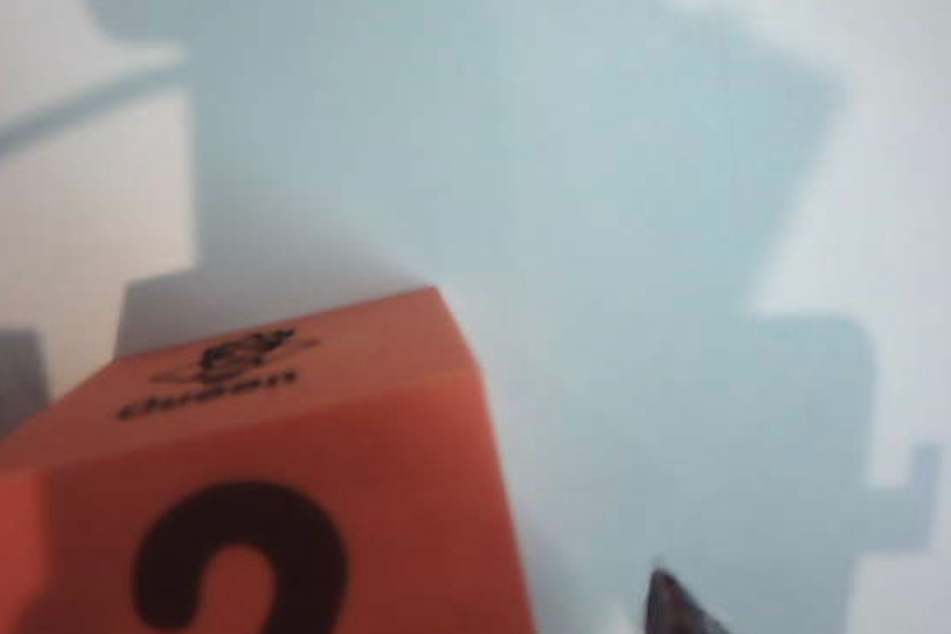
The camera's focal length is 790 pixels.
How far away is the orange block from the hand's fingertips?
approx. 1.2 inches

